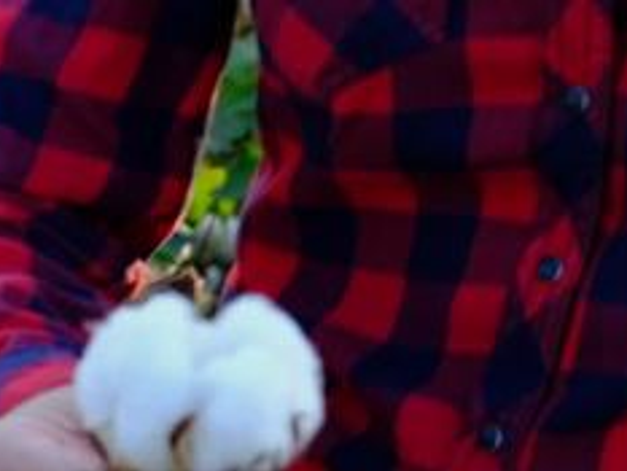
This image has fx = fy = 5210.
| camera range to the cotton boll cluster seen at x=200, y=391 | 1.5 meters |
